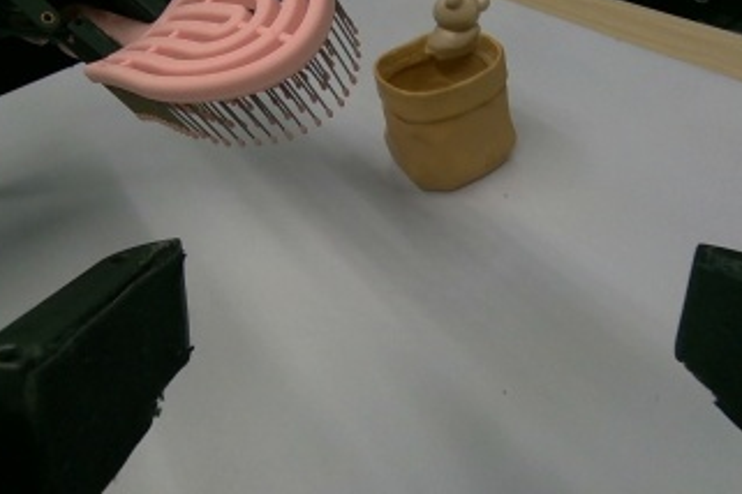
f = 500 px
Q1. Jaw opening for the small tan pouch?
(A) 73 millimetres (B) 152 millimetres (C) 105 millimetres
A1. A

